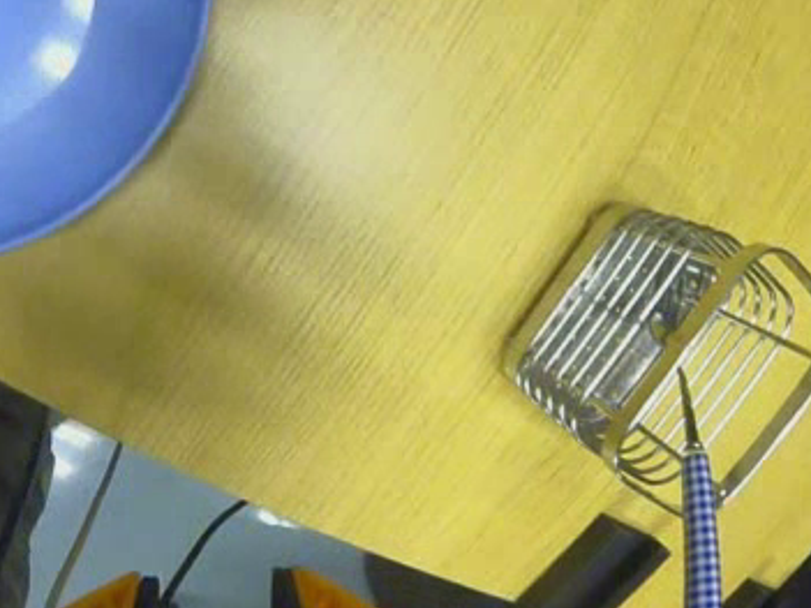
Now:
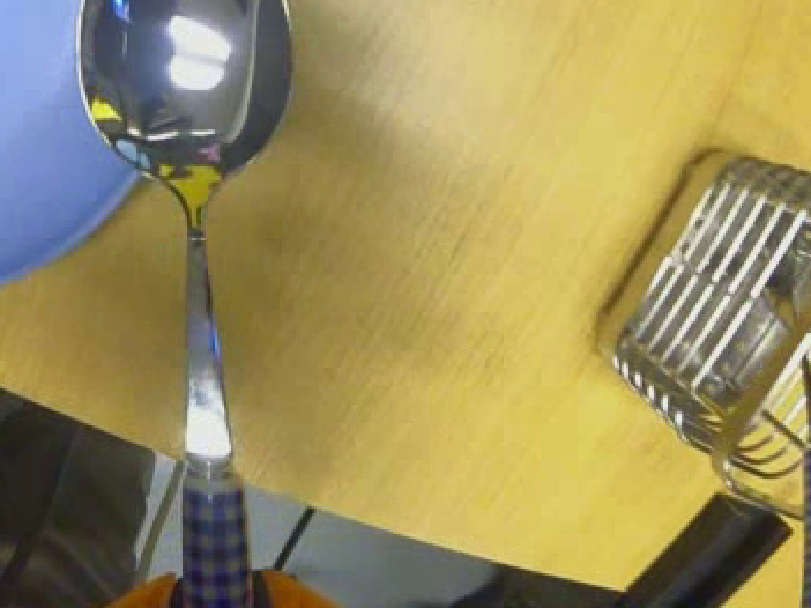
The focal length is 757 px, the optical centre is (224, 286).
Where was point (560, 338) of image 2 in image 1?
[470, 355]
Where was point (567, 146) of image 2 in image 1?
[491, 186]
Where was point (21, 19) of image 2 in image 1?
[37, 21]
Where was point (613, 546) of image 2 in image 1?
[505, 556]
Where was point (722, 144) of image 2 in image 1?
[623, 198]
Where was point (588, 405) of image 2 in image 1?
[491, 419]
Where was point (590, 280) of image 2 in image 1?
[499, 306]
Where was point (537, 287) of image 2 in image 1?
[452, 306]
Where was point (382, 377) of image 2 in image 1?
[308, 376]
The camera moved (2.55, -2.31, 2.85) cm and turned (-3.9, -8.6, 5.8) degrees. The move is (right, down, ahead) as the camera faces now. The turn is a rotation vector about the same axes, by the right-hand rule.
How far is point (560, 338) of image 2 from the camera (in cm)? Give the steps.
Same point in image 1: (470, 355)
Lens distortion: too large to triangulate
Depth by eye ≈ 26.9 cm
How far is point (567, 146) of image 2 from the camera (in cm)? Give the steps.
Same point in image 1: (491, 186)
Lens distortion: too large to triangulate
Depth by eye ≈ 24.5 cm
